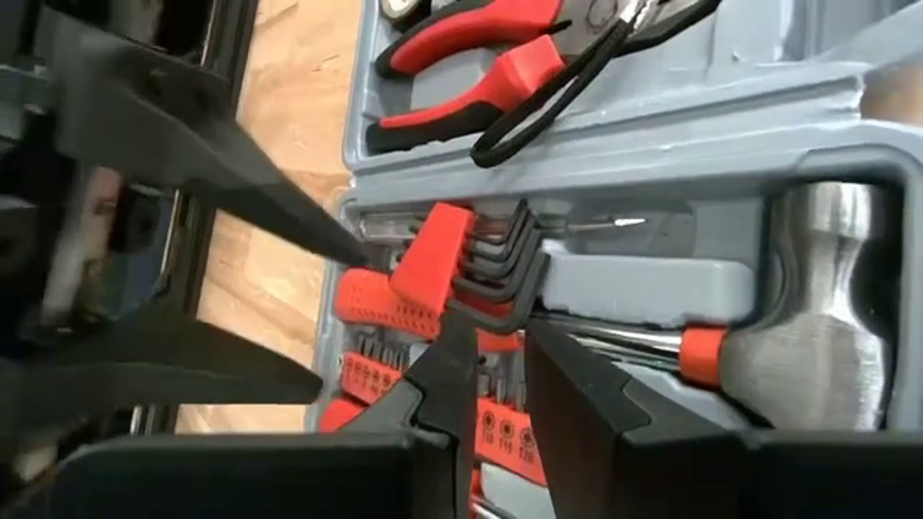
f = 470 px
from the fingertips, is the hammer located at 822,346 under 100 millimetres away Yes
